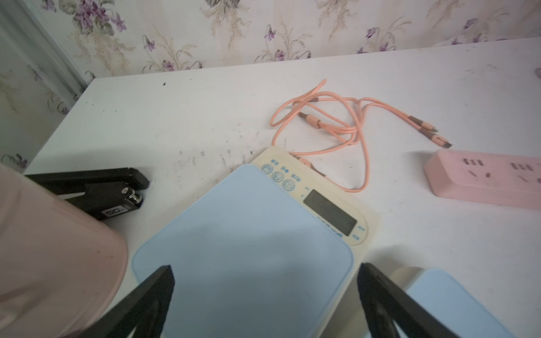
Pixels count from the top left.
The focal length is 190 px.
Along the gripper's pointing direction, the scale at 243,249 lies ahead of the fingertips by 3.9 cm.
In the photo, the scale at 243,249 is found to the left of the gripper.
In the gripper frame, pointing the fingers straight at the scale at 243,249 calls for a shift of 1.8 cm left and 2.9 cm down.
